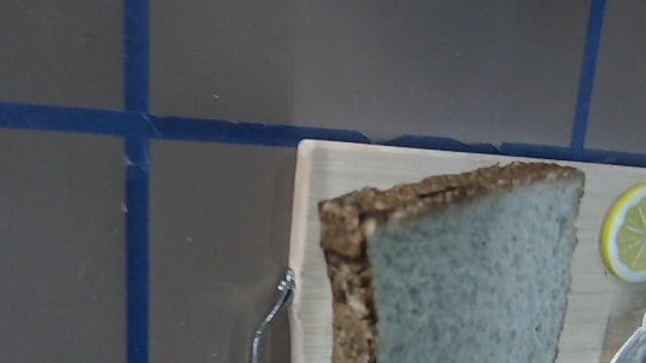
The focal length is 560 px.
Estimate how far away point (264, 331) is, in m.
0.27
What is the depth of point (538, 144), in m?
0.30
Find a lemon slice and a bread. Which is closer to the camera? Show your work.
Lemon slice: pixel (640, 232), depth ≈ 32.0 cm
Bread: pixel (469, 308), depth ≈ 16.1 cm
Comparison: 16.1 < 32.0
Answer: bread
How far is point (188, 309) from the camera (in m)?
0.26
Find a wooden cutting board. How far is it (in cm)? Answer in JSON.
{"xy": [311, 320], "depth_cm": 26.7}
